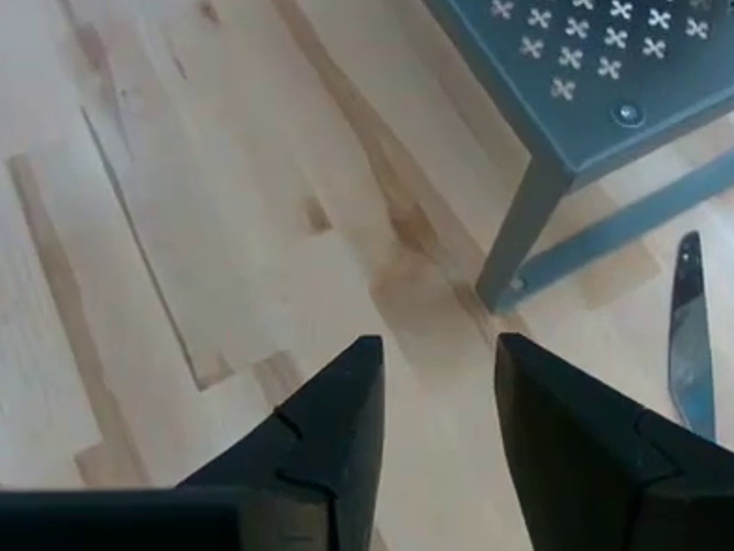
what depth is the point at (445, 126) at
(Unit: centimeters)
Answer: The camera is 31.7 centimeters from the point at (445, 126).
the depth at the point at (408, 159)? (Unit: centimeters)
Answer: Depth: 31.1 centimeters.
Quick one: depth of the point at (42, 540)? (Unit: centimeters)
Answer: 3.6 centimeters.
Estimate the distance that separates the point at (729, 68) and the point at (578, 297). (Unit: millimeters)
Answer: Around 138 millimeters.
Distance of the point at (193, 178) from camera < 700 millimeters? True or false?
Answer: true
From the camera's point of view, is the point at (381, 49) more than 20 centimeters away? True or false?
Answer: true
